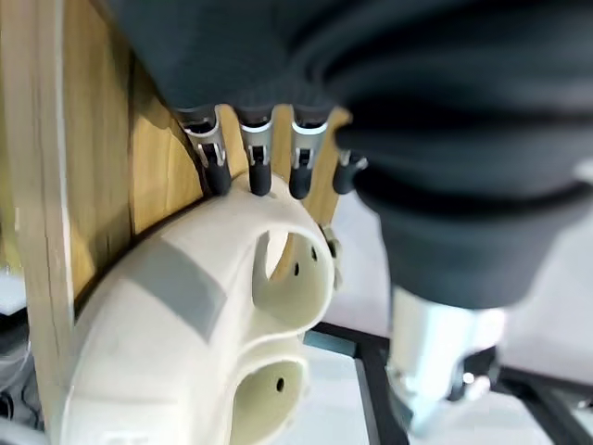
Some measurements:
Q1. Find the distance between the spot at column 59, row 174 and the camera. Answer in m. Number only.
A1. 0.071

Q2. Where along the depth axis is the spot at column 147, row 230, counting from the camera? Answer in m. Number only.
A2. 0.107

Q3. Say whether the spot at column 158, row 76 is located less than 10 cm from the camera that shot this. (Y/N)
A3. Y.

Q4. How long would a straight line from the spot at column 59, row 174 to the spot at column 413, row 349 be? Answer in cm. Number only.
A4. 10.7

